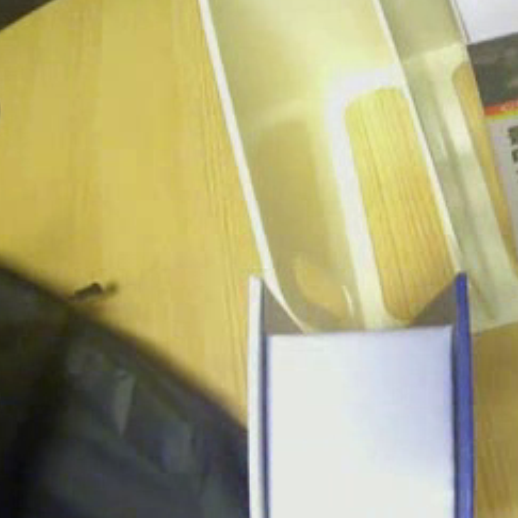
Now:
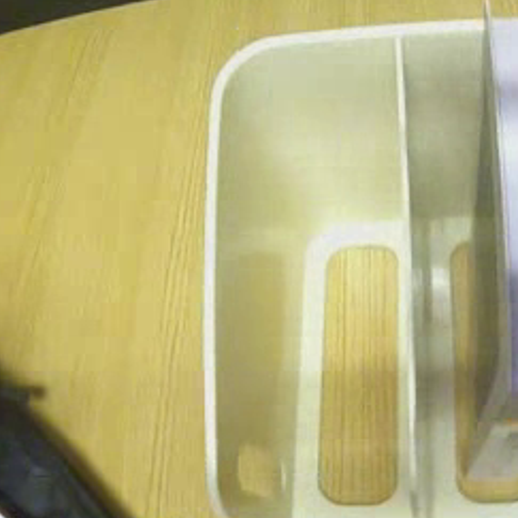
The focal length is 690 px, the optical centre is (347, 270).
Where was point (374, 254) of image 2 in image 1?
[383, 95]
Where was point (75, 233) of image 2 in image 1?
[117, 164]
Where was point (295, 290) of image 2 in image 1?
[321, 145]
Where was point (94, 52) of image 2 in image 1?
[91, 17]
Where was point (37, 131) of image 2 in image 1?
[58, 97]
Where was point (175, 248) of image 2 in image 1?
[209, 148]
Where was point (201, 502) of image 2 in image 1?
hidden
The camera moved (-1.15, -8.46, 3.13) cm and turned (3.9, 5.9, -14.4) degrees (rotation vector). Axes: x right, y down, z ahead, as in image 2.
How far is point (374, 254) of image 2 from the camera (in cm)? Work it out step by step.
Same point in image 1: (383, 95)
Lens distortion: too large to triangulate
Estimated depth ~ 44.5 cm
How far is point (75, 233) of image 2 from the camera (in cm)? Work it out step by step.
Same point in image 1: (117, 164)
Lens distortion: too large to triangulate
Estimated depth ~ 51.2 cm
